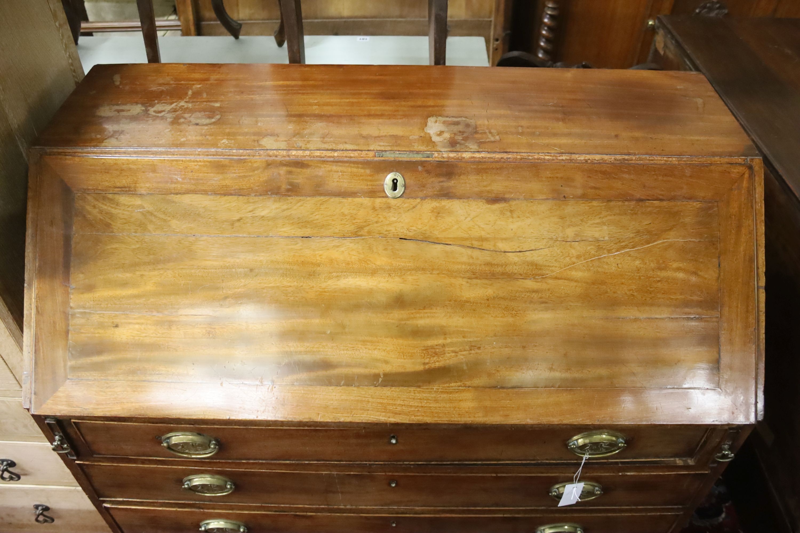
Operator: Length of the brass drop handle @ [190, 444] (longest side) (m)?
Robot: 0.088 metres
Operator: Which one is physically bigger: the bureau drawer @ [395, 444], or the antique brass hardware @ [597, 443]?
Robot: The bureau drawer
